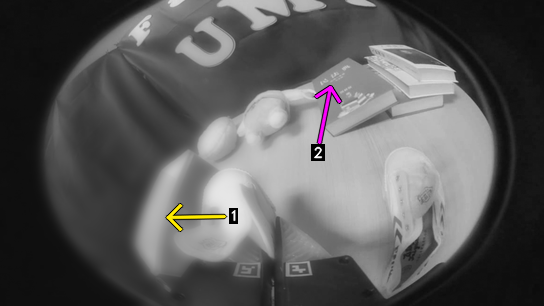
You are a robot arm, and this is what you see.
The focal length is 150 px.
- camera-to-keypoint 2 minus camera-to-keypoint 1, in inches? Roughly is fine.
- 7in
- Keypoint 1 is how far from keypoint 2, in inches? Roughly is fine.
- 18in
